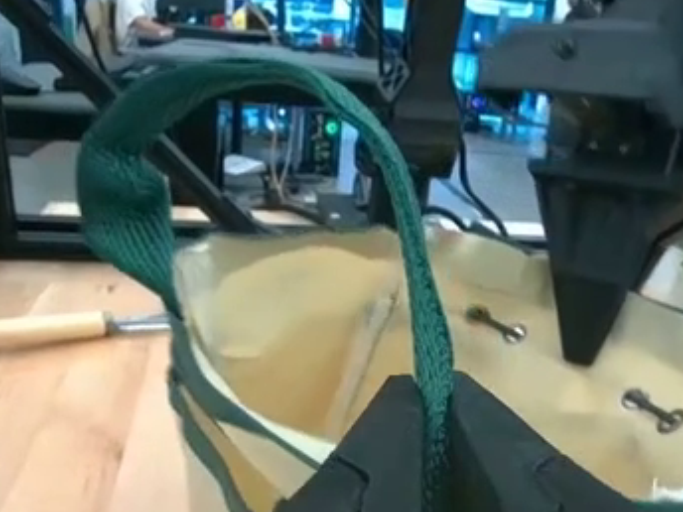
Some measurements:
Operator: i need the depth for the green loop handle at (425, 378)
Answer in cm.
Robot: 9.7 cm.
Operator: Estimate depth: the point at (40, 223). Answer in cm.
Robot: 59.4 cm.
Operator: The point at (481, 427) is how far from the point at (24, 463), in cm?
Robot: 30.0 cm.
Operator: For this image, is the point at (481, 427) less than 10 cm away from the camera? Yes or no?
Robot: Yes.
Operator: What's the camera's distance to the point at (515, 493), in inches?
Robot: 2.5 in.
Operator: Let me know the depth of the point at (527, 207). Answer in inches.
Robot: 158.6 in.
